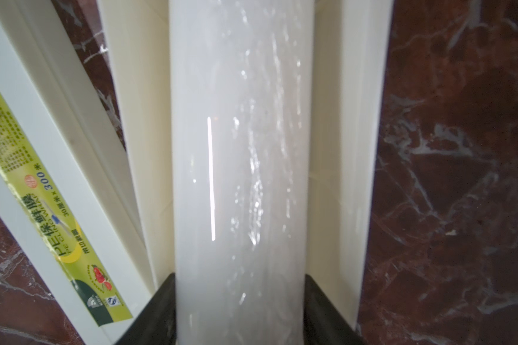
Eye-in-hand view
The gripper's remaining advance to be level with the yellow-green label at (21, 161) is 4.1 cm.
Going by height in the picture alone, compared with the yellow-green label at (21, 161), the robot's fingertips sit lower.
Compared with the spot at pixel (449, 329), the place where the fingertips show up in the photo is higher.
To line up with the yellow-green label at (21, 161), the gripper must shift left.
